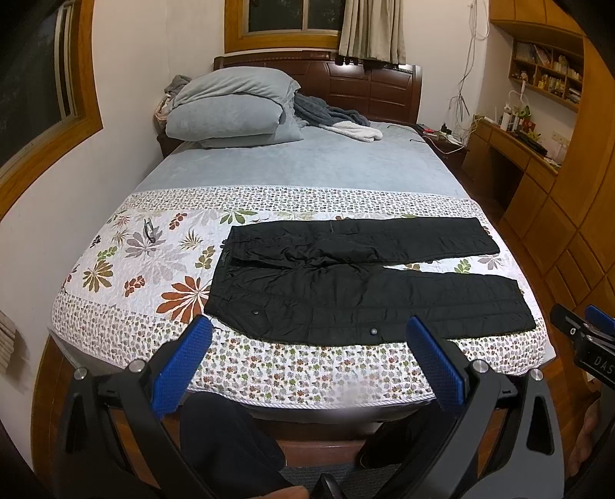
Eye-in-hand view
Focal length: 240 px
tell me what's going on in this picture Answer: a gripper with blue pads faces a bed in a bedroom, where a pair of black pants is spread out on a floral quilt, with wooden cabinets along the right side.
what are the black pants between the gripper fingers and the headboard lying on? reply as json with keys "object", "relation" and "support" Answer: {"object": "black pants", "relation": "on", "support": "floral quilt"}
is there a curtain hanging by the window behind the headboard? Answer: yes, a beige curtain hangs at the right side of that window.
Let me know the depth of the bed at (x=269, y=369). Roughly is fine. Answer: 18 inches.
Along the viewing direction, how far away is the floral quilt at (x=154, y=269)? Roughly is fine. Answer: 24 inches.
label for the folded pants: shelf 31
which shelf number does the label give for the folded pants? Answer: the label says shelf 31.
